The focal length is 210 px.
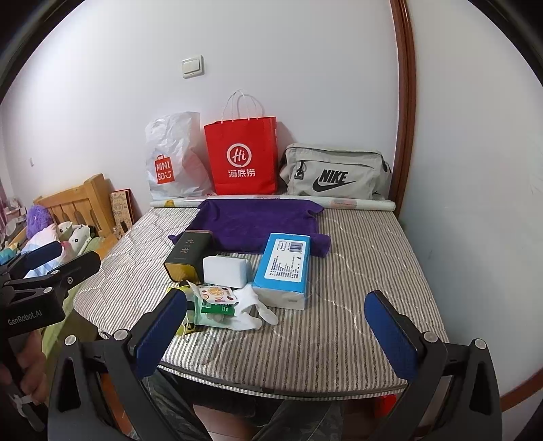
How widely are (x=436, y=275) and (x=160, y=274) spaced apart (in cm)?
78.2

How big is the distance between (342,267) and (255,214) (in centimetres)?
31.2

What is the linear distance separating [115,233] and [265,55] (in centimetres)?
104.7

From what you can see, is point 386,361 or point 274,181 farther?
point 274,181

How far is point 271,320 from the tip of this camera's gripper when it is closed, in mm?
235

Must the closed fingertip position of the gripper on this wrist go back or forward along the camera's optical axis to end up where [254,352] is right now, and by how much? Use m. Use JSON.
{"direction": "forward", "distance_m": 0.170}

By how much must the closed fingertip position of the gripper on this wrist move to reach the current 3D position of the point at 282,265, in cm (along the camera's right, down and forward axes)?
(1.2, 2.6, 25.2)

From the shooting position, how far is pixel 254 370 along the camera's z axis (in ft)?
0.892

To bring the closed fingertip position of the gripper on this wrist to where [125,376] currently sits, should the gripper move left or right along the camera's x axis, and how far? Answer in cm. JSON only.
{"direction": "left", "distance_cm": 5.1}

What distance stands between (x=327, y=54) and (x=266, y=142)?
419mm

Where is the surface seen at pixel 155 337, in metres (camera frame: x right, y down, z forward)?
(-0.052, 0.046, 0.071)

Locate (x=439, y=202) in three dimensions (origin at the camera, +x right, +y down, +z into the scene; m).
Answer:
(0.504, -0.089, 0.495)

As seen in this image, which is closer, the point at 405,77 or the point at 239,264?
the point at 239,264

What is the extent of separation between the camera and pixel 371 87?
577mm

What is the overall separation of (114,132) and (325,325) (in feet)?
3.828

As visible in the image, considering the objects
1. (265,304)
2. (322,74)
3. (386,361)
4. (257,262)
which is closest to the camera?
(386,361)

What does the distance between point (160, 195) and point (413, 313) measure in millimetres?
870

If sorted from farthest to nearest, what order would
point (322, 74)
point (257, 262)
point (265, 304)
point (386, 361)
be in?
point (322, 74) → point (257, 262) → point (265, 304) → point (386, 361)

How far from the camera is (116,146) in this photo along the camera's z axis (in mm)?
758

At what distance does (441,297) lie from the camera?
456mm

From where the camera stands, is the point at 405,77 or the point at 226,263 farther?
the point at 405,77

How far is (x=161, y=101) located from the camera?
0.649m

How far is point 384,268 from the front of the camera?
1.435ft

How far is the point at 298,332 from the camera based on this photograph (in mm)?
329

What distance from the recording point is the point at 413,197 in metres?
0.664

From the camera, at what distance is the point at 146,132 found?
61.0cm

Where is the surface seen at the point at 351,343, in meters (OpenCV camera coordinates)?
(0.128, 0.192, 0.301)
